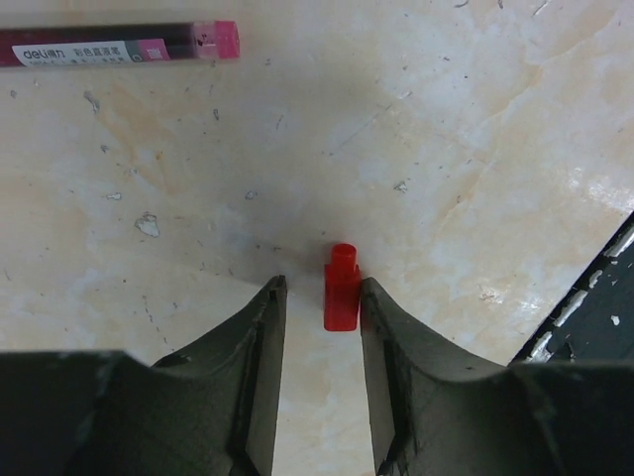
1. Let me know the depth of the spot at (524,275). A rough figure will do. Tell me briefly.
In camera coordinates, the spot at (524,275) has a depth of 15 cm.
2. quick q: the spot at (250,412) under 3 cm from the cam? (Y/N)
N.
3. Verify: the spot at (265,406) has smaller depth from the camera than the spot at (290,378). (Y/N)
Y.
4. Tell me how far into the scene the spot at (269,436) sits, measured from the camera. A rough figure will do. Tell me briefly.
From where the picture was taken, the spot at (269,436) is about 11 cm away.
